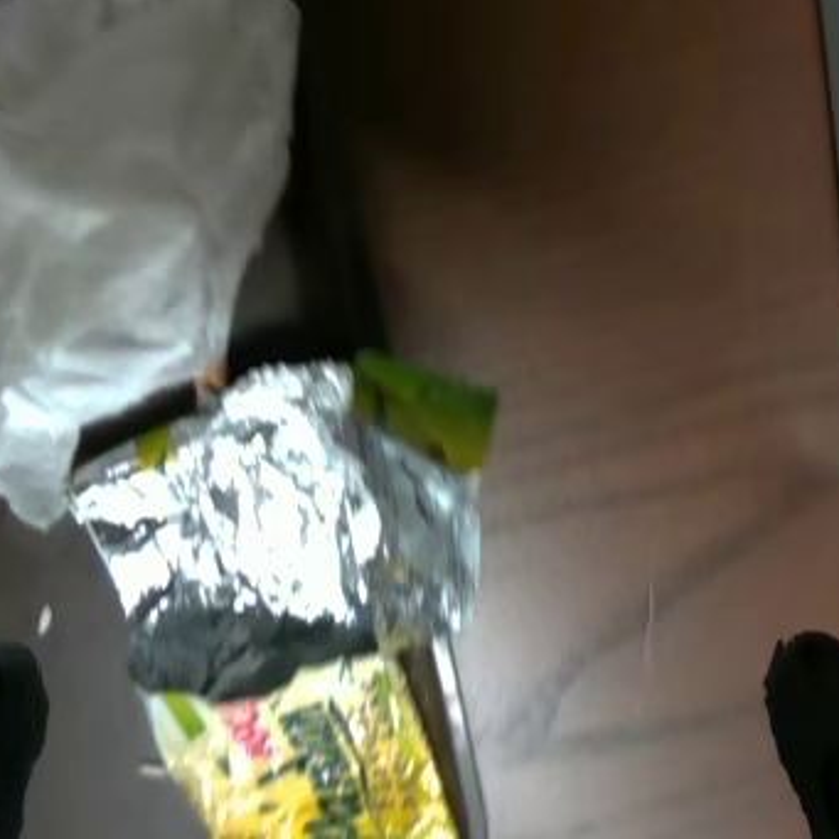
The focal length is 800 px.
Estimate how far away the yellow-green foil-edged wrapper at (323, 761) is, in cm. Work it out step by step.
Real size ≈ 5.5 cm
Opposite edges: (184, 786), (426, 743)
Apparent size = √((426 - 184)² + (786 - 743)²) = 246 px
Depth = focal length · real size / apparent size = 800 · 5.5 / 246 = 17.9 cm
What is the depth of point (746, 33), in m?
0.17
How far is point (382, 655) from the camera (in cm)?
17.6
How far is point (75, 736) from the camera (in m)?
0.18
